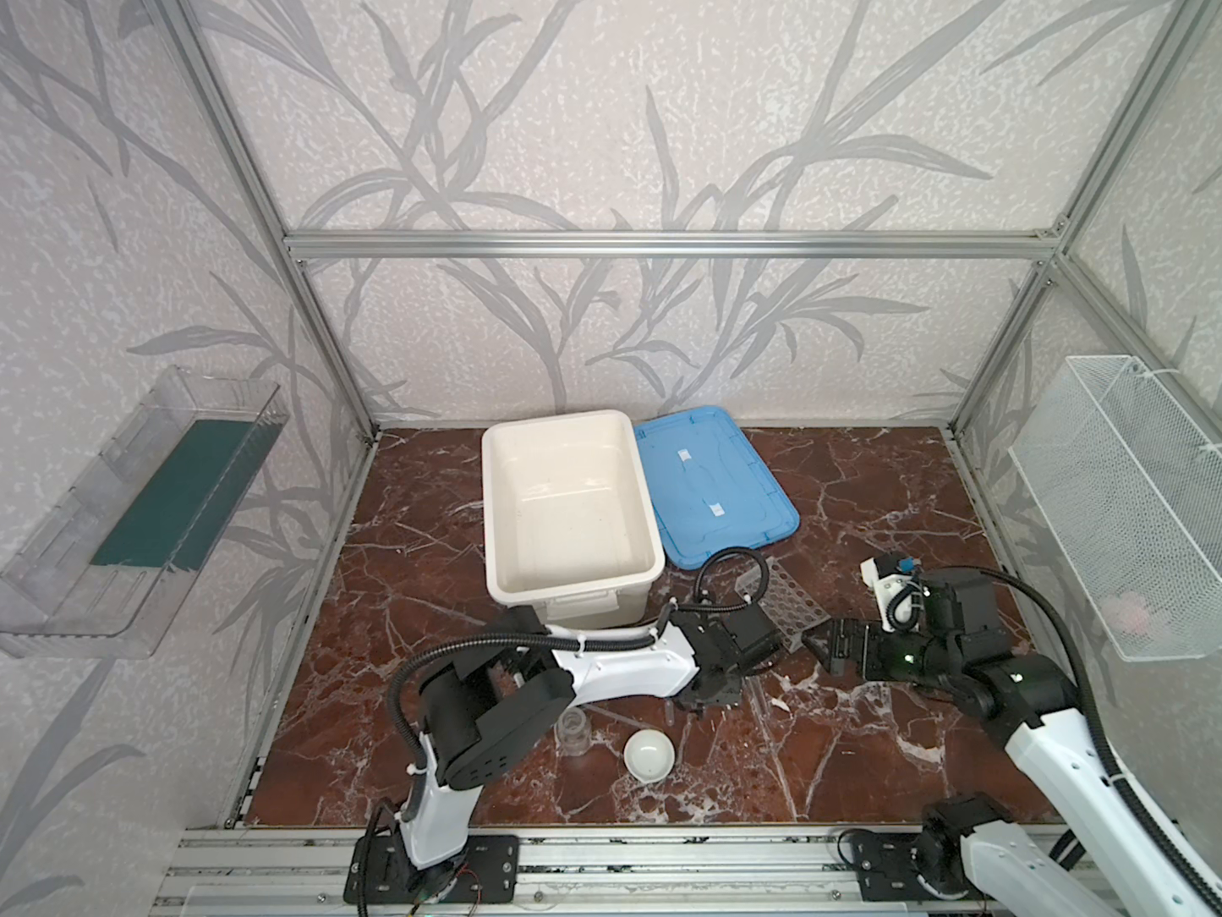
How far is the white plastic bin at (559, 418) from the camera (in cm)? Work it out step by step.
Opposite edges: (486, 423), (632, 412)
True span: about 23.3 cm
Apparent span = sqrt((632 - 486)^2 + (423 - 412)^2) = 146 px
Focal length: about 620 px
Distance = focal length * true span / apparent span = 620 * 23.3 / 146 = 98.9 cm
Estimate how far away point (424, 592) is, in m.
1.005
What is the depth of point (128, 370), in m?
0.703
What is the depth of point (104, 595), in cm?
62.5
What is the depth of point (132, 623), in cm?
54.9
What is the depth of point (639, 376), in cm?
119.8
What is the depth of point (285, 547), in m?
1.007
